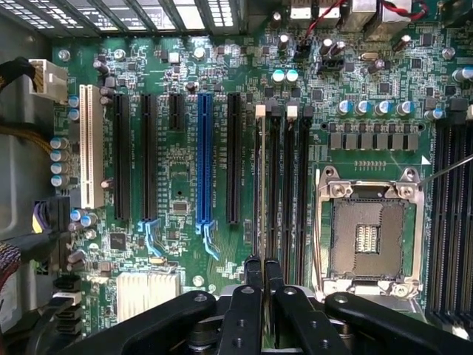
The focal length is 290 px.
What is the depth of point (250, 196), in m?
0.21
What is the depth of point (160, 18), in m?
0.18
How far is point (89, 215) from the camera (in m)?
0.21
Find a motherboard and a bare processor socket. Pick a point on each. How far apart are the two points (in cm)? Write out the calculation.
Motherboard: pixel (178, 163), depth ≈ 21.1 cm
Bare processor socket: pixel (367, 232), depth ≈ 20.4 cm
Difference in the image plane ≈ 14.3 cm
Depth difference = 21.1 - 20.4 = 0.7 cm
Straight-line distance = √(difference in the image plane² + depth difference²) = √(14.3² + 0.7²) = 14.3 cm
